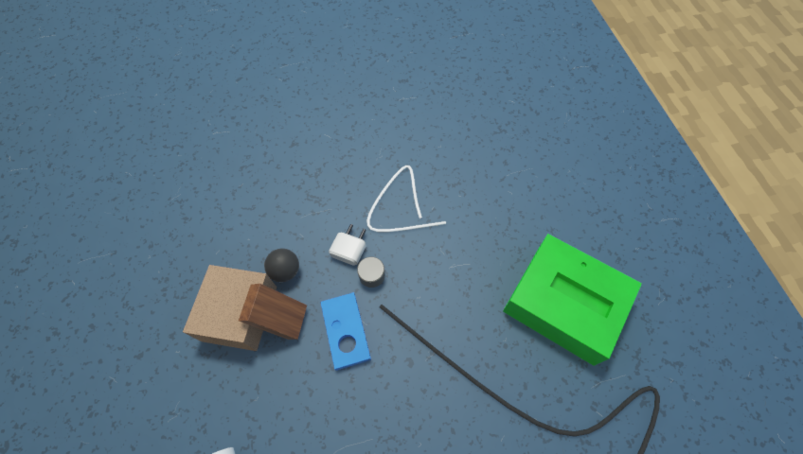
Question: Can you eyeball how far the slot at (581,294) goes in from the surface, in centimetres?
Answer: 1.2 cm

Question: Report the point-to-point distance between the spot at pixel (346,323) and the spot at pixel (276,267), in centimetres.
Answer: 10.8 cm

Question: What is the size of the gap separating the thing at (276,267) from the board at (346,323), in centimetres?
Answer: 4.7 cm

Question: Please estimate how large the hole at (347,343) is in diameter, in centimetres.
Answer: 2.2 cm

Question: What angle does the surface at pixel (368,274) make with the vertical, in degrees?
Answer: 89°

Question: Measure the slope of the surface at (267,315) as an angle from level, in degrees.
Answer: 55°

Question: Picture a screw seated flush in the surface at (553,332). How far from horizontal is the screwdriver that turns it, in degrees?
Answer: 1°

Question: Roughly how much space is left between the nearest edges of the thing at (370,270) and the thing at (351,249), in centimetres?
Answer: 0.6 cm

